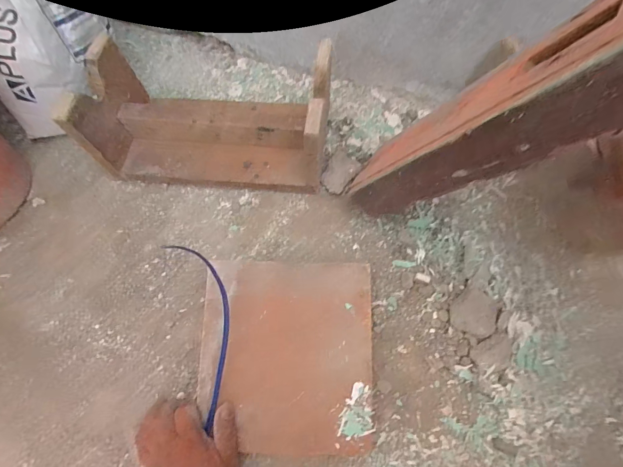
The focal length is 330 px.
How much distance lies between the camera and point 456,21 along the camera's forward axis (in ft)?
1.430

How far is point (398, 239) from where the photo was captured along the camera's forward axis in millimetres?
500

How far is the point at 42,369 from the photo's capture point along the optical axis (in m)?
0.479

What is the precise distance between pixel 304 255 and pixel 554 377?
364 mm

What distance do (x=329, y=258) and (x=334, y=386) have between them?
0.574 ft

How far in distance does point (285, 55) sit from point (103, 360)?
1.901 ft

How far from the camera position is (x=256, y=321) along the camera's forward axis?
43.4 cm

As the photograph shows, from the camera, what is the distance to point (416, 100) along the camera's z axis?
562 mm

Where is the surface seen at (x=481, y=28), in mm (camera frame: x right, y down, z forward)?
(218, -264, 429)

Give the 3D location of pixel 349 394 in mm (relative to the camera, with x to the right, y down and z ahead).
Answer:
(47, 201, 417)

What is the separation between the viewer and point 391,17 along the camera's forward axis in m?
0.459

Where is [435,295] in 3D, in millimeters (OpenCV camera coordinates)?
(173, 87, 465)

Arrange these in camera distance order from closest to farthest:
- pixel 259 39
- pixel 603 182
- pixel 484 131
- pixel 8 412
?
pixel 484 131, pixel 603 182, pixel 8 412, pixel 259 39

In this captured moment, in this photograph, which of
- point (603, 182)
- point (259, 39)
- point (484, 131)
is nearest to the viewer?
point (484, 131)

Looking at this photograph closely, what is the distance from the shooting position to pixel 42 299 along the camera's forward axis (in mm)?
512

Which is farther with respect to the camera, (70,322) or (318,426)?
(70,322)

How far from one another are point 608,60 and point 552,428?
1.392 ft

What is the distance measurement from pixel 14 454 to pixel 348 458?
432 millimetres

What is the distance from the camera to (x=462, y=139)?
0.924 feet

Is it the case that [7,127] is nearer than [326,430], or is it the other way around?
[326,430]

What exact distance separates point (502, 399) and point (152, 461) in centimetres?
42.9

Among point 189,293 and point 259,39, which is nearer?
point 189,293

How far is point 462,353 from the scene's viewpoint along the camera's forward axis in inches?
17.24
